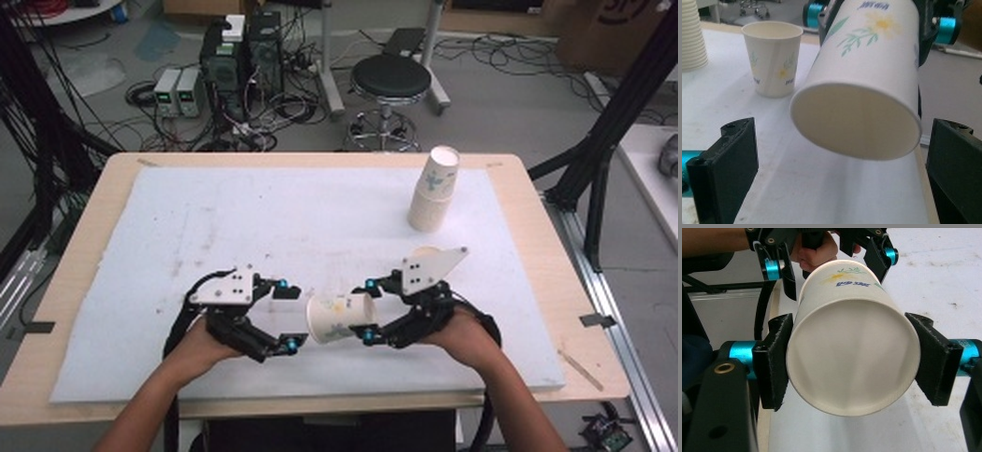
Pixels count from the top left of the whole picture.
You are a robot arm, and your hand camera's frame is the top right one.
The span of the single upright cup at 774,58 from edge to edge is 5.8 centimetres.
At its longest, the single upright cup at 774,58 measures roughly 9.7 centimetres.
In this image, the depth of the single upright cup at 774,58 is roughly 27.4 centimetres.
